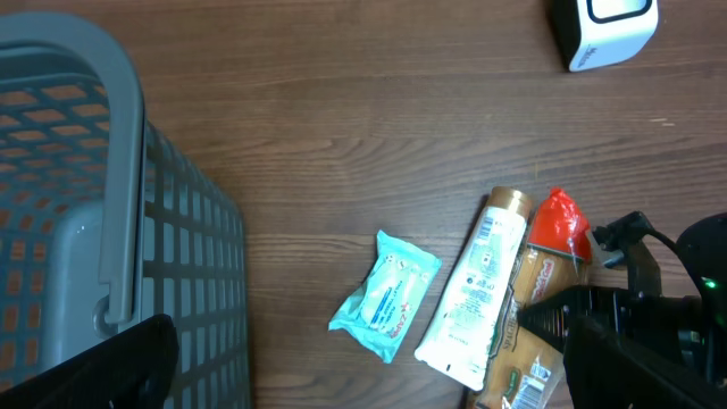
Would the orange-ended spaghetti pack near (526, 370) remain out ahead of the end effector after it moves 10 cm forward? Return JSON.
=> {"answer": true}
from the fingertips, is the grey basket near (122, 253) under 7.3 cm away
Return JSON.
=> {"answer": false}
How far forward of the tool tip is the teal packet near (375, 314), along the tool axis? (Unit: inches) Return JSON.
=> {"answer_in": 9.3}
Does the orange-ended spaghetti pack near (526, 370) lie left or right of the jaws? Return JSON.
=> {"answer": "right"}
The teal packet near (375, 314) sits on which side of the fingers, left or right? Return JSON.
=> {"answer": "right"}
